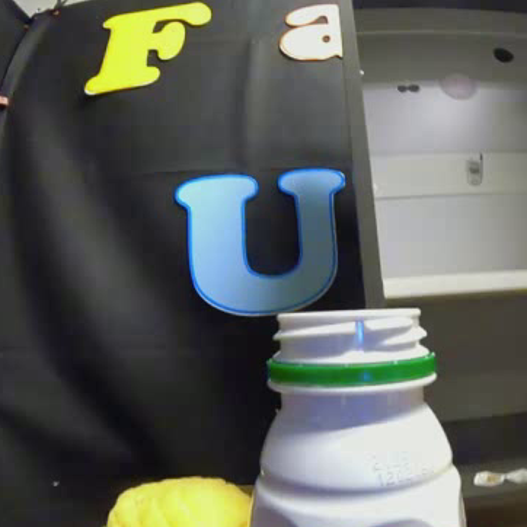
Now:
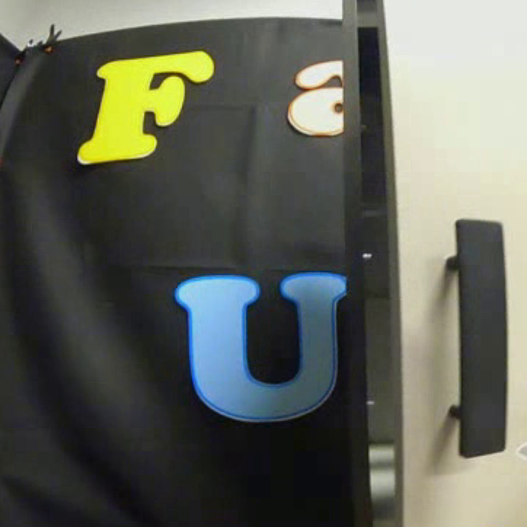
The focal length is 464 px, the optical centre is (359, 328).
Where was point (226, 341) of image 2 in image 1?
[225, 235]
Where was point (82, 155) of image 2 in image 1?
[88, 87]
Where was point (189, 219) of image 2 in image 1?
[190, 131]
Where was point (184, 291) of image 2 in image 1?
[184, 192]
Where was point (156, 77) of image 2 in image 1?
[158, 24]
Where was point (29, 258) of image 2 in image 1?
[34, 177]
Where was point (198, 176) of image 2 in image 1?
[198, 97]
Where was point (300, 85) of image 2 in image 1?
[290, 23]
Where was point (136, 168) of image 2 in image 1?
[138, 94]
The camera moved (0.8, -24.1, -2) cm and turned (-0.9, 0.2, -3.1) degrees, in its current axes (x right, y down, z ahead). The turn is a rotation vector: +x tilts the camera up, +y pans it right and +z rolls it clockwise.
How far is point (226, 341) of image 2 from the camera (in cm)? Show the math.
Match in image 1: (225, 235)
Lens distortion: too large to triangulate
Depth: about 82.3 cm
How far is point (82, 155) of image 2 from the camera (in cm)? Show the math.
Match in image 1: (88, 87)
Lens distortion: too large to triangulate
Depth: about 78.6 cm
